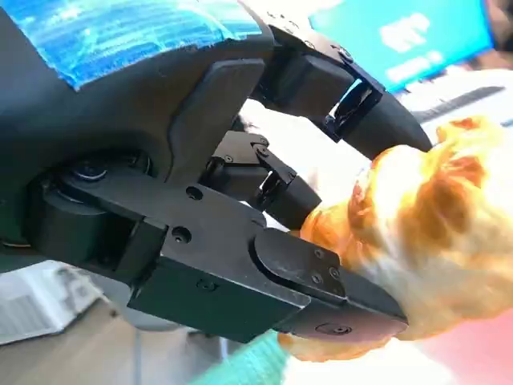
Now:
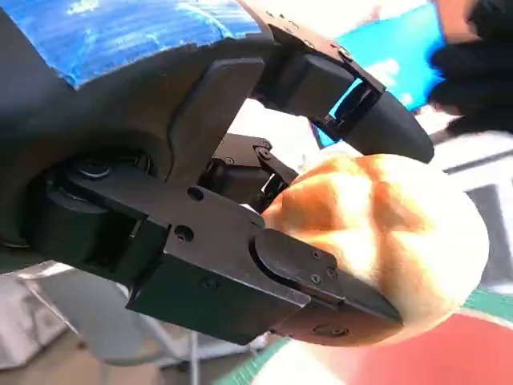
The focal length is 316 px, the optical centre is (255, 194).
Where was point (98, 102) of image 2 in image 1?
on the gripper
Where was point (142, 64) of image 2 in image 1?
on the gripper
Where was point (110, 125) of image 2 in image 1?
on the gripper
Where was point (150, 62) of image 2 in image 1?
on the gripper
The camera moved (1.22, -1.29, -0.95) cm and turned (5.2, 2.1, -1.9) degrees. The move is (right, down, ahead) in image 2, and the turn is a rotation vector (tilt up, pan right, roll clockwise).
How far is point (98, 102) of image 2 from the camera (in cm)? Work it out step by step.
In image 1: it moves with the camera, so can't triangulate
Estimated depth ≈ 5.3 cm
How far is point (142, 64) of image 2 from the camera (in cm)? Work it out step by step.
In image 1: it moves with the camera, so can't triangulate
Estimated depth ≈ 5.4 cm
